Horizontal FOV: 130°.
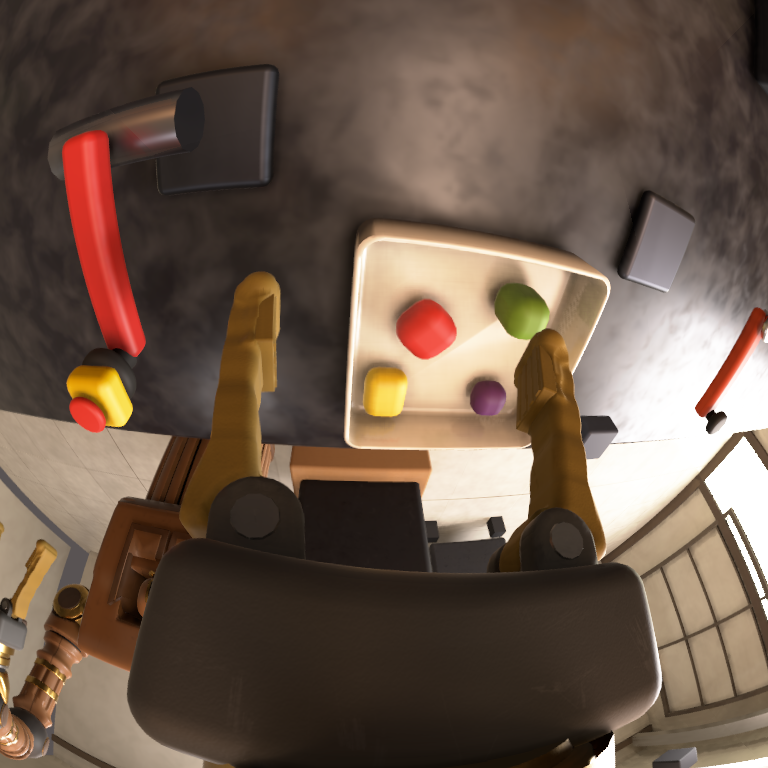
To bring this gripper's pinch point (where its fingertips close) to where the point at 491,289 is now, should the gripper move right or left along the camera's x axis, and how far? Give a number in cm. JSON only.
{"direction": "right", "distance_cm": 7.8}

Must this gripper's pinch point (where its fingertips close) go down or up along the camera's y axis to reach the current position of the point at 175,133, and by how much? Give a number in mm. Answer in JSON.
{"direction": "up", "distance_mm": 66}

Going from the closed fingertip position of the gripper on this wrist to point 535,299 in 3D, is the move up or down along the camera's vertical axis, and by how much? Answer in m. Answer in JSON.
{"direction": "up", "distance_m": 0.038}

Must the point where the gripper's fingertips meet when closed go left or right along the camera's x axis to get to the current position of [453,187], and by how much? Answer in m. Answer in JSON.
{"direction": "right", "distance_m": 0.040}

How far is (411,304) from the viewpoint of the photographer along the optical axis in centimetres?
26.5

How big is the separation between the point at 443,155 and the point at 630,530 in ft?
16.30

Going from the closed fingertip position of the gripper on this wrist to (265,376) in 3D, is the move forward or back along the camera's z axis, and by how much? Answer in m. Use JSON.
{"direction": "back", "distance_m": 0.031}

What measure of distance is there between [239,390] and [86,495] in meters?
3.48

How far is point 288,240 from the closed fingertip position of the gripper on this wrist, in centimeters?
15.2

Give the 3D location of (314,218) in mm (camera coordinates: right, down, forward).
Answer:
(-50, -120, 222)

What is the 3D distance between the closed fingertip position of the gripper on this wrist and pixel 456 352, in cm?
17.4

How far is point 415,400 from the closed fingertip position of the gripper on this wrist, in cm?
20.5

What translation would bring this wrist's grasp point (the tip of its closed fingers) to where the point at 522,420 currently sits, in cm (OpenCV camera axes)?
(4.0, 3.6, -2.0)

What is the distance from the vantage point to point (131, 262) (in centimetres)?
22.2

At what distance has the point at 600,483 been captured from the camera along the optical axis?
7.521 ft

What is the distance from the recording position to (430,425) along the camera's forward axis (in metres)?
0.33

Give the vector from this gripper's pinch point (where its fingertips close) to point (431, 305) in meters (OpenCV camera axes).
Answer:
(0.026, -0.034, 0.110)

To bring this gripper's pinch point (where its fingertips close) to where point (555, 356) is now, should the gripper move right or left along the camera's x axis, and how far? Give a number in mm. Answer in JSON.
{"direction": "right", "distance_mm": 56}

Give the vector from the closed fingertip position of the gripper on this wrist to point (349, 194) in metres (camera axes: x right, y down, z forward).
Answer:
(-0.034, -0.110, 0.079)

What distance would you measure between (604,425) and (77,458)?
9.700 feet
